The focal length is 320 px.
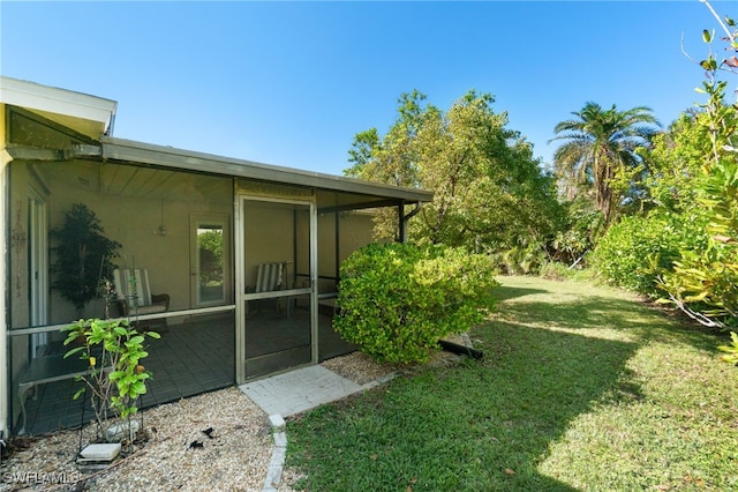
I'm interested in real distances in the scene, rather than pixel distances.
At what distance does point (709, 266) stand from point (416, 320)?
2.89 metres

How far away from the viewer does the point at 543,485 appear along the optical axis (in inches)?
93.2

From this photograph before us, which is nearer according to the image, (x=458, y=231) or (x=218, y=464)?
(x=218, y=464)

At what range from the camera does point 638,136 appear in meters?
16.3

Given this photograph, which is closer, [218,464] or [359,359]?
[218,464]

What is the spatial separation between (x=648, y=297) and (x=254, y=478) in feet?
39.2

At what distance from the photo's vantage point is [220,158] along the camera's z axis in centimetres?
352

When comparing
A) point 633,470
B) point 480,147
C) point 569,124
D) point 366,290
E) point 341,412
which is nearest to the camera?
point 633,470

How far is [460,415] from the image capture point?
3316mm

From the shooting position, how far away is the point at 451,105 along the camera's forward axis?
7816 mm

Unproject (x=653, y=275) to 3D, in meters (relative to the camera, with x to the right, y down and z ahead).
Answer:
(6.06, 0.63, 6.82)

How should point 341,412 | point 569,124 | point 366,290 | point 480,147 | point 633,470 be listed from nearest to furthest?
point 633,470, point 341,412, point 366,290, point 480,147, point 569,124

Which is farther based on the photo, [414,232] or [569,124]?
[569,124]

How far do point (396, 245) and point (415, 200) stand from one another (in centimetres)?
115

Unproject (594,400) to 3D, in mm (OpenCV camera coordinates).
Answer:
(2601, 1776, 3691)

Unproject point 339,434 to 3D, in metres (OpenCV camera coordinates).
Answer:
(-0.27, 1.76, 2.99)

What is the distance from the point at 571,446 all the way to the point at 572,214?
16.1 m

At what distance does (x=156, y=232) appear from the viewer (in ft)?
21.9

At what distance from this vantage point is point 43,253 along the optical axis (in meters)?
4.92

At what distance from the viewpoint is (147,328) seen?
5.80m

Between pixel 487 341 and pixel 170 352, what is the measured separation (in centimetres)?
544

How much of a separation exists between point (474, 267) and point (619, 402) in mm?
2195

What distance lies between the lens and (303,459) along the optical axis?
2645mm
